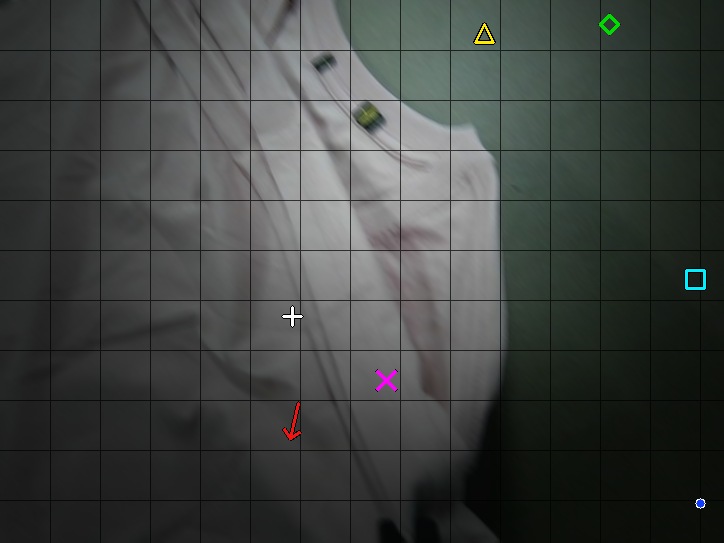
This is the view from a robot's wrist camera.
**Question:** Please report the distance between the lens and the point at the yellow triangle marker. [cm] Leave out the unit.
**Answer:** 28.7

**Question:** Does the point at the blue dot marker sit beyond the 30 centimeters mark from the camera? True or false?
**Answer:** false

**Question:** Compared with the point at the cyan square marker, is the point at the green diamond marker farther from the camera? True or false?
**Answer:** true

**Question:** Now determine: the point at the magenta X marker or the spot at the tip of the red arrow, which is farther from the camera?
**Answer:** spot at the tip of the red arrow

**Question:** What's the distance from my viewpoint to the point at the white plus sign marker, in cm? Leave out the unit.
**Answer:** 25.3

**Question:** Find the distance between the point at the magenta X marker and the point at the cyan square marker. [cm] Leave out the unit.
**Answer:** 15.0

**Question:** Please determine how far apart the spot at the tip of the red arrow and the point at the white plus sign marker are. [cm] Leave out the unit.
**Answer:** 5.7

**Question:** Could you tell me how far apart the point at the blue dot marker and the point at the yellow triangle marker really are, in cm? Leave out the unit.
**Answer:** 24.8

